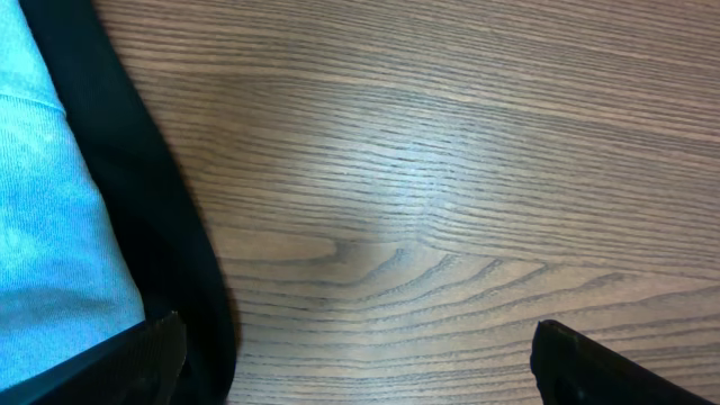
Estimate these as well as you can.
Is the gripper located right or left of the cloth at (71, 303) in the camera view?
right
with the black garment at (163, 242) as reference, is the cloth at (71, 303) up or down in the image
down
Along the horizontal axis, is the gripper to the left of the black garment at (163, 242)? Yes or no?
no
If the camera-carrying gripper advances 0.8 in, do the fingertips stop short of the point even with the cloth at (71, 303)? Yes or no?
yes
